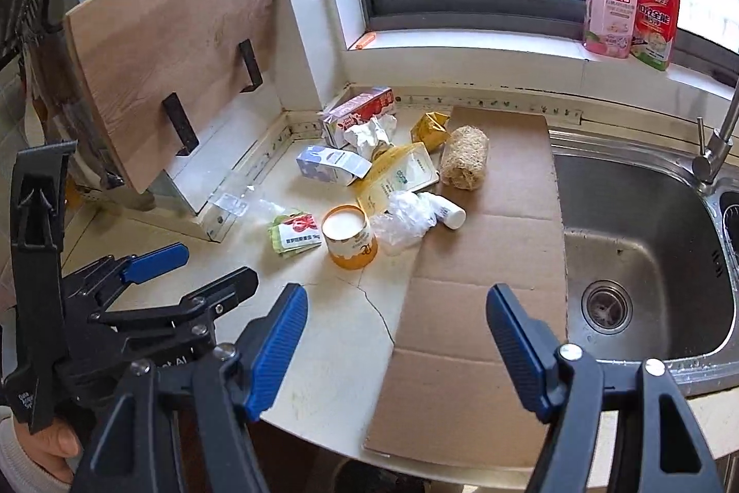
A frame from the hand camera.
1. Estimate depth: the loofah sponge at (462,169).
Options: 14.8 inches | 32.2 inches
14.8 inches
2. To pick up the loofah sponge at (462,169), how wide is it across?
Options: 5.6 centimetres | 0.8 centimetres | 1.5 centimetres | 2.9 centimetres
5.6 centimetres
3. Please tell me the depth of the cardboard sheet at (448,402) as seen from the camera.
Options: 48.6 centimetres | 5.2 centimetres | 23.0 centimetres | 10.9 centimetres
23.0 centimetres
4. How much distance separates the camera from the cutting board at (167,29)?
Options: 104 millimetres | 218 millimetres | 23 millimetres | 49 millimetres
218 millimetres
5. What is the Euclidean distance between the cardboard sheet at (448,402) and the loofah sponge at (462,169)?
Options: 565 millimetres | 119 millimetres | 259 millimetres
259 millimetres
